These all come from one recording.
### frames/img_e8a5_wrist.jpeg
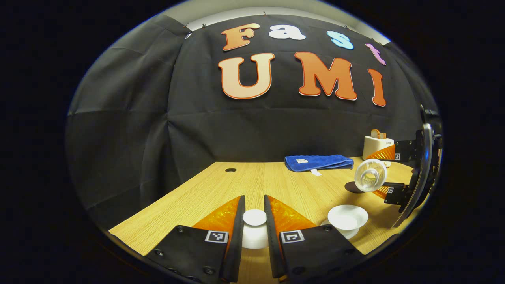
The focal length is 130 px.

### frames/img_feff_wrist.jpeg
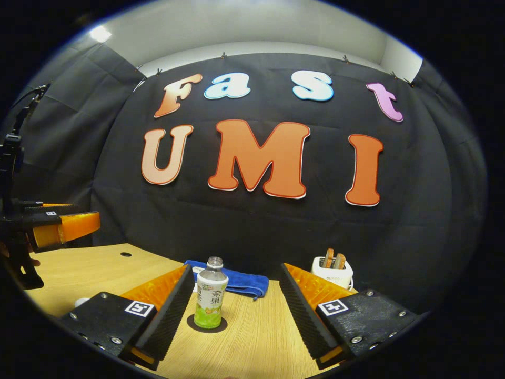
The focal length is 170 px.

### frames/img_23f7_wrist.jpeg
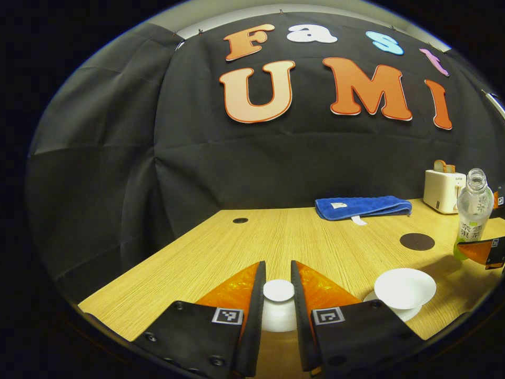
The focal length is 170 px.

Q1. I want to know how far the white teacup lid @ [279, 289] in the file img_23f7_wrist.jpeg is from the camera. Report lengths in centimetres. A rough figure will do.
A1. 10 cm

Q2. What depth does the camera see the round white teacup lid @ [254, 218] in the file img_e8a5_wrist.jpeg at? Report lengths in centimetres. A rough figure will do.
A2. 10 cm

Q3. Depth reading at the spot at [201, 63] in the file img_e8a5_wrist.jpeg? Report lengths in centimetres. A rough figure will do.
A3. 59 cm

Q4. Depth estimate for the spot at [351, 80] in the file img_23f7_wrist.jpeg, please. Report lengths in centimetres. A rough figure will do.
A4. 43 cm

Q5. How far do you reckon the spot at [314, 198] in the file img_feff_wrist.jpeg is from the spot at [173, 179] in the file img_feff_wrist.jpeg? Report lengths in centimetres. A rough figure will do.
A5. 55 cm

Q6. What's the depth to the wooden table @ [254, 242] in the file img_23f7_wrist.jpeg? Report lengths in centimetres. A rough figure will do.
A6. 42 cm

